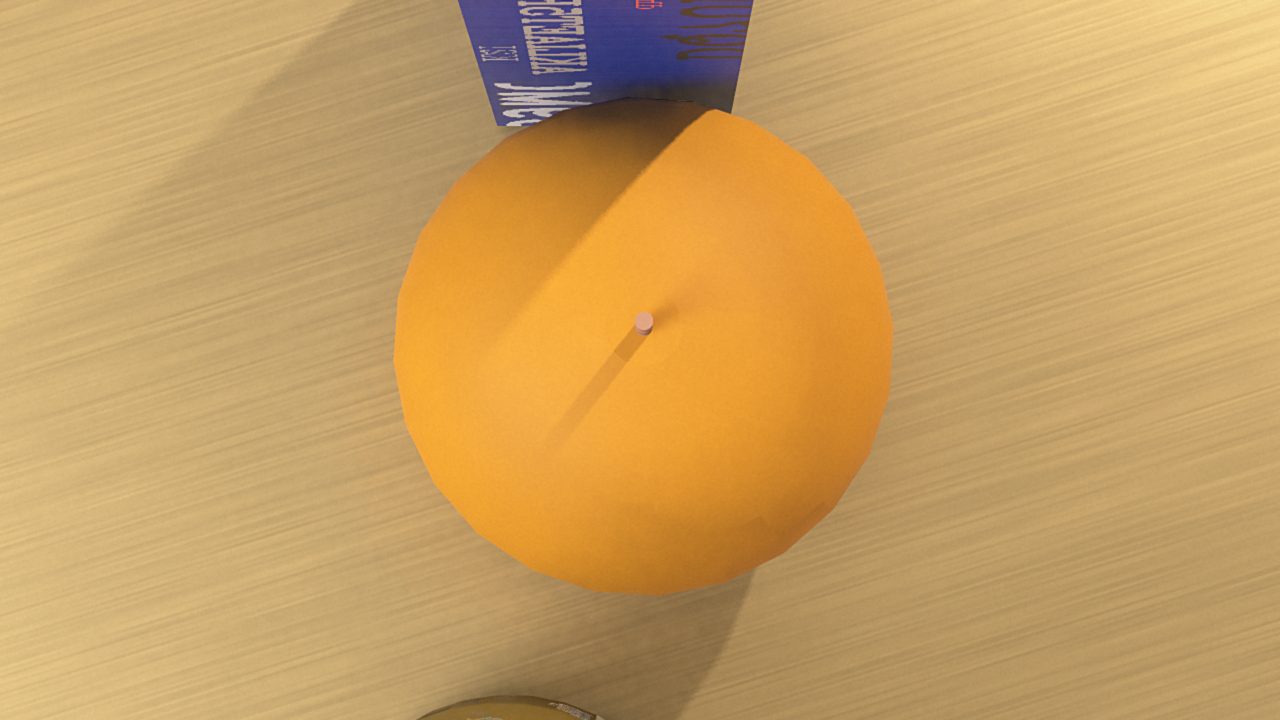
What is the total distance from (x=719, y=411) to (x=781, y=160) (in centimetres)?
4.2

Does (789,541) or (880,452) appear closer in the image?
(789,541)

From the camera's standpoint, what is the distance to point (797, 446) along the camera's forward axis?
0.414 metres

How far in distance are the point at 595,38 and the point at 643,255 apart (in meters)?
0.031

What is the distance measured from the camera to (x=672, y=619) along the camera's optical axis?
1.549ft

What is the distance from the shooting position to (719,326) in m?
0.406

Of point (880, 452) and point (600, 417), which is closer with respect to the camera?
point (600, 417)

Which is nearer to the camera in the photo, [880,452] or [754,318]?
[754,318]

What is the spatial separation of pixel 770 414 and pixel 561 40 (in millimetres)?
61

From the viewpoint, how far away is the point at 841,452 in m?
0.422

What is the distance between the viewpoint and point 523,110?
46.2 centimetres

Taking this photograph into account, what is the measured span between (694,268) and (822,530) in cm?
8.1

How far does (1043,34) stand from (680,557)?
0.393ft

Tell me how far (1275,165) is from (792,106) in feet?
0.266

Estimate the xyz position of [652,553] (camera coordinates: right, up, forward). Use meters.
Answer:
(0.002, -0.028, 0.417)

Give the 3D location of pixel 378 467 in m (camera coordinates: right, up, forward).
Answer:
(-0.043, -0.018, 0.474)

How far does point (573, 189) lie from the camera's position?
0.413 meters

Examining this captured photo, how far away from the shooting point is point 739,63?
0.421m

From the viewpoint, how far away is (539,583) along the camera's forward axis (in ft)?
1.551

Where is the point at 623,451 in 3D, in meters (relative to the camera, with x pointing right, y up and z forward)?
(-0.002, -0.013, 0.407)

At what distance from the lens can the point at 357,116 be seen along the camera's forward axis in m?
0.478
